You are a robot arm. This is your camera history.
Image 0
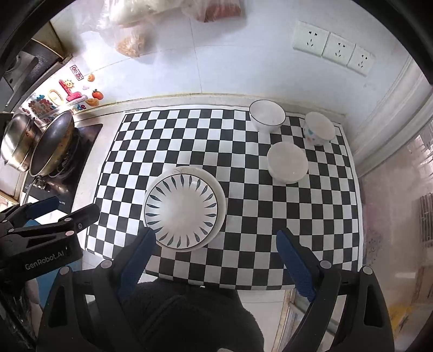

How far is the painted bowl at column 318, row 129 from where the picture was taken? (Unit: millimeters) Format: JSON {"estimate_mm": 430}
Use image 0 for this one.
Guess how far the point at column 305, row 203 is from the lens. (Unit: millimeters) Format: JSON {"estimate_mm": 415}
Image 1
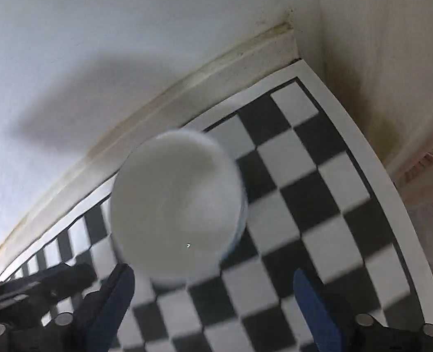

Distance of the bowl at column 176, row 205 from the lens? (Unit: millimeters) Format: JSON {"estimate_mm": 199}
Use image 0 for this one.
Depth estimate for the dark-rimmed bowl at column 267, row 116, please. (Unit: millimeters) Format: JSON {"estimate_mm": 497}
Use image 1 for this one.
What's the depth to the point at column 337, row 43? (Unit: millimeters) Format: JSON {"estimate_mm": 204}
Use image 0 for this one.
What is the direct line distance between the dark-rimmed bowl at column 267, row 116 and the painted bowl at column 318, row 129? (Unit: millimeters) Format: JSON {"estimate_mm": 175}
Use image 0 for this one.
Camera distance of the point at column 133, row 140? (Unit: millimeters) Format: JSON {"estimate_mm": 521}
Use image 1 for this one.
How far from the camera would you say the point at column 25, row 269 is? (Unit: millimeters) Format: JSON {"estimate_mm": 340}
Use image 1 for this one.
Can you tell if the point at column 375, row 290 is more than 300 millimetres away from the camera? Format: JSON {"estimate": false}
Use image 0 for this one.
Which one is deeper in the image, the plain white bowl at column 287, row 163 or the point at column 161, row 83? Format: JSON {"estimate": "point at column 161, row 83"}
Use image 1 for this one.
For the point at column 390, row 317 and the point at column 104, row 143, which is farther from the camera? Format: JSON {"estimate": "point at column 104, row 143"}
